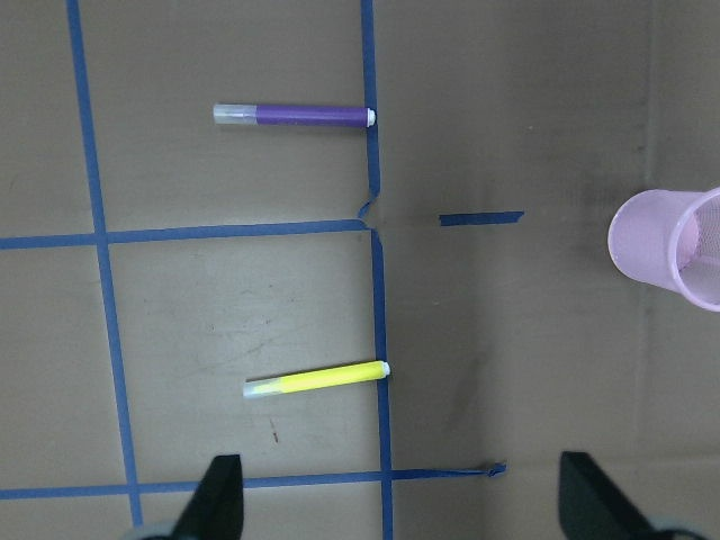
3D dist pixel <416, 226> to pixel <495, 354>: 13.8 centimeters
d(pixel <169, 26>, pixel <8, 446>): 40.5 centimeters
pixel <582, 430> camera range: 48.9 centimeters
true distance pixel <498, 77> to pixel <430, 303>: 20.1 centimeters
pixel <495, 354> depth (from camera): 47.5 centimeters
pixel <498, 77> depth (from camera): 43.7 centimeters
